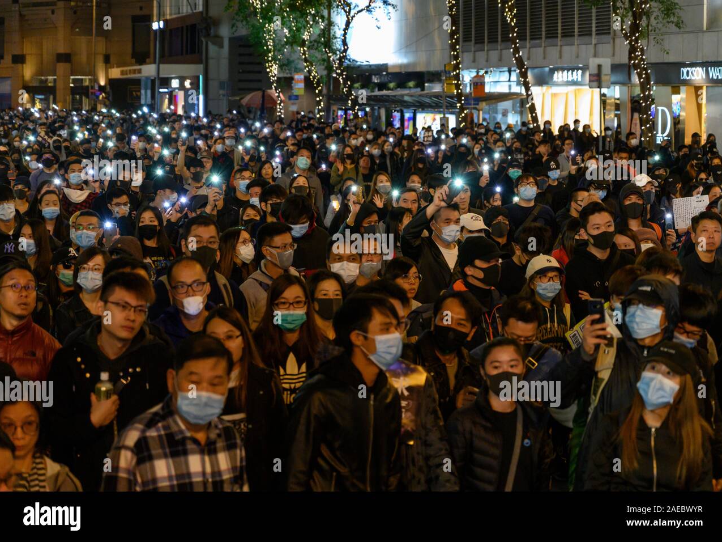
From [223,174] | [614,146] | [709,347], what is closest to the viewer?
[709,347]

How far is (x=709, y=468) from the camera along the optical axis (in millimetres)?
5466

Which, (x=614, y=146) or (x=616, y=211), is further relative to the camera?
(x=614, y=146)

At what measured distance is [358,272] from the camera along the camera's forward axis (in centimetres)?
908

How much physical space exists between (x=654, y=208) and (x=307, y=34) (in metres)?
39.3

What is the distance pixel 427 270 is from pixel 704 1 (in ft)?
105

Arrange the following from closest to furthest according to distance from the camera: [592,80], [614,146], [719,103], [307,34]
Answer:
1. [592,80]
2. [614,146]
3. [719,103]
4. [307,34]

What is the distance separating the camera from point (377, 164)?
2252cm

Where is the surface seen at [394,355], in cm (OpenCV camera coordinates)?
(15, 39, 542)

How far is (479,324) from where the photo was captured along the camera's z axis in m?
7.25

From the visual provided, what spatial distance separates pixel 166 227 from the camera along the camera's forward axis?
12261 mm

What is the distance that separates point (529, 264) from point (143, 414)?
4.05 metres

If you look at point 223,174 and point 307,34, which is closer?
point 223,174

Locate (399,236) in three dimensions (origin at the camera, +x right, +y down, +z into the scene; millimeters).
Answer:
(372, -336, 11499)

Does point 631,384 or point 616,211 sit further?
point 616,211

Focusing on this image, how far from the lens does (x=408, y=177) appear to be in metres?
16.7

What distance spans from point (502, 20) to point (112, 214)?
4056 cm

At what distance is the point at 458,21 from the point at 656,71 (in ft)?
52.2

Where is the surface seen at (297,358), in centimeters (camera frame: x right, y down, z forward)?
(-36, 50, 673)

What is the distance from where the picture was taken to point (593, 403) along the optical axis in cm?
583

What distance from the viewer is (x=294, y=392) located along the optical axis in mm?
6633

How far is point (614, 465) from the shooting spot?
5397 millimetres

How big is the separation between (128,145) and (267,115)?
40141 millimetres
